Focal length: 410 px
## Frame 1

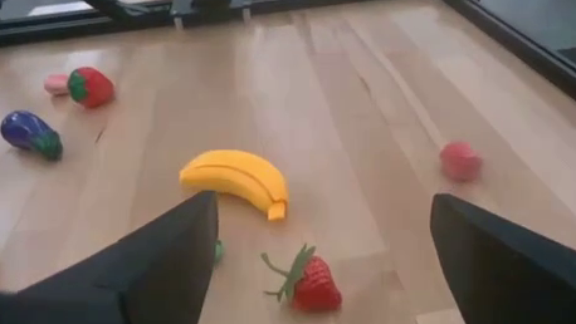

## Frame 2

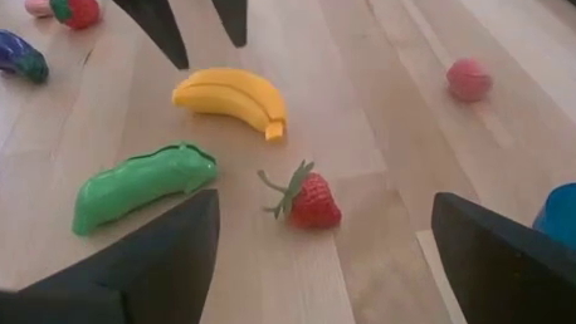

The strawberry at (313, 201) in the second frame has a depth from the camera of 23.8 centimeters.
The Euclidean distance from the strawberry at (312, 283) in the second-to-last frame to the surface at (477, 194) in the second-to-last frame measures 16.3 centimeters.
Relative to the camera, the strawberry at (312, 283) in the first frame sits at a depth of 24.7 centimeters.
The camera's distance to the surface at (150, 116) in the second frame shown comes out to 33.4 centimeters.
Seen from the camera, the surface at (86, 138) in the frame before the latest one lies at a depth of 42.4 centimeters.
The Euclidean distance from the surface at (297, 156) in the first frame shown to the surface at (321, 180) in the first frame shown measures 4.0 centimeters.
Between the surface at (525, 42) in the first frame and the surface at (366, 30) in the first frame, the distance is 20.5 centimeters.
